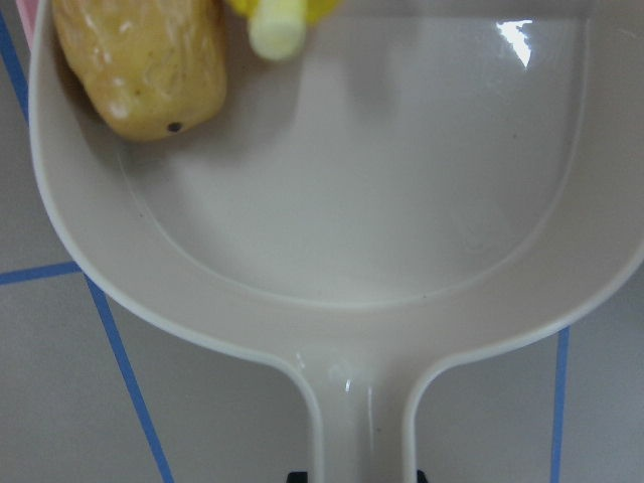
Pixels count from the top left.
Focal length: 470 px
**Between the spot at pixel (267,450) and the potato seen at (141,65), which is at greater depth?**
It would be the spot at pixel (267,450).

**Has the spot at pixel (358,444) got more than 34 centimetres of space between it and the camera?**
no

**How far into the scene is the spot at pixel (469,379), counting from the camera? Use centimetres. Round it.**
Looks like 44 centimetres.

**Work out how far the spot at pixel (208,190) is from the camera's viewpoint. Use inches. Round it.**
It's about 8 inches away.

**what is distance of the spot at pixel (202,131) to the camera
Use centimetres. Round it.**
The depth is 19 centimetres.

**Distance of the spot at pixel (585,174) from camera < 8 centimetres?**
no

